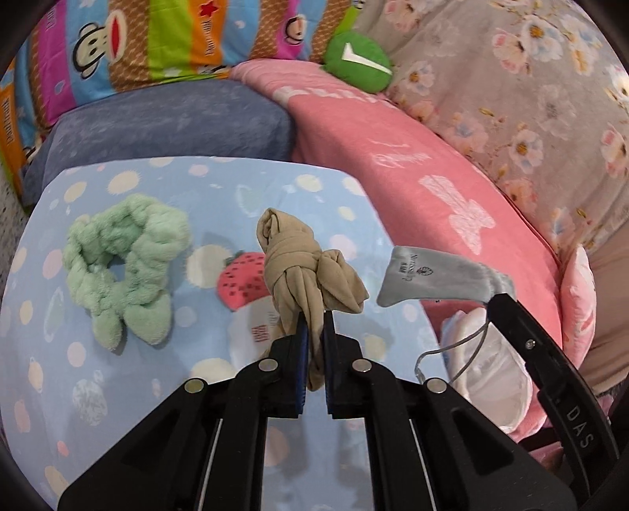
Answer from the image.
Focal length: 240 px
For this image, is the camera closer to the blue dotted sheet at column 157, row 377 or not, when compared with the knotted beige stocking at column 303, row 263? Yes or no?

No.

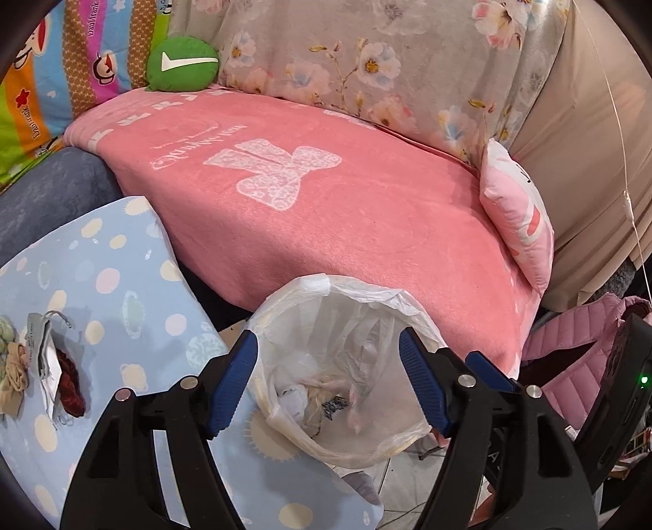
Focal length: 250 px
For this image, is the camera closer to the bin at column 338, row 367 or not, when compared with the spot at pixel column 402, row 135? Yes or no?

Yes.

